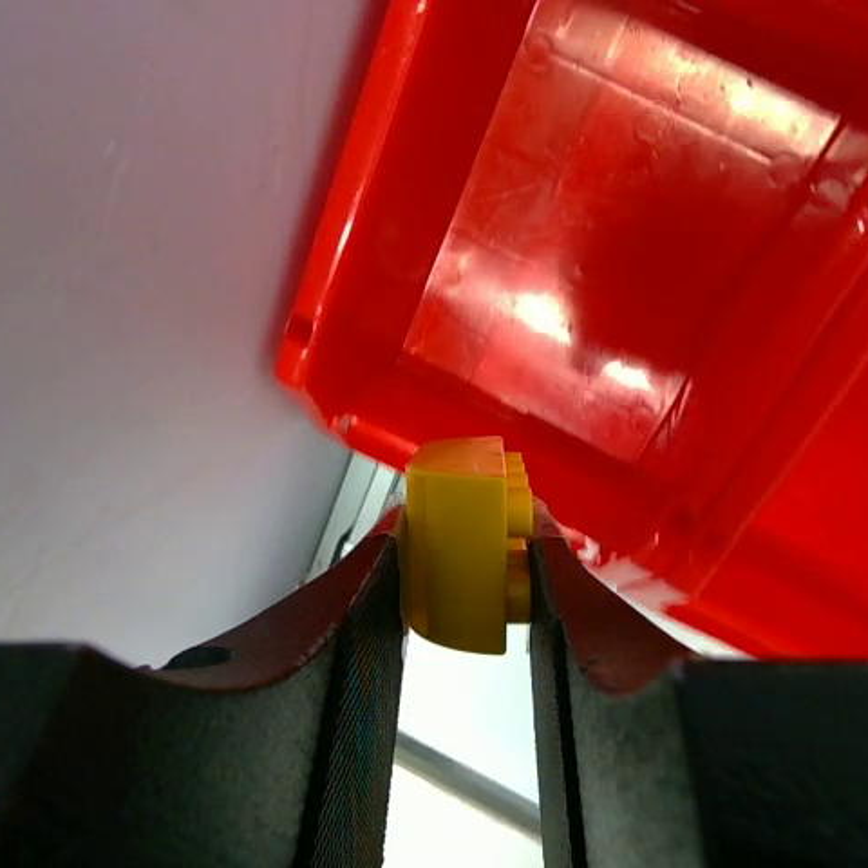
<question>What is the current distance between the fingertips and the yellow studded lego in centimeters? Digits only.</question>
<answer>2.9</answer>
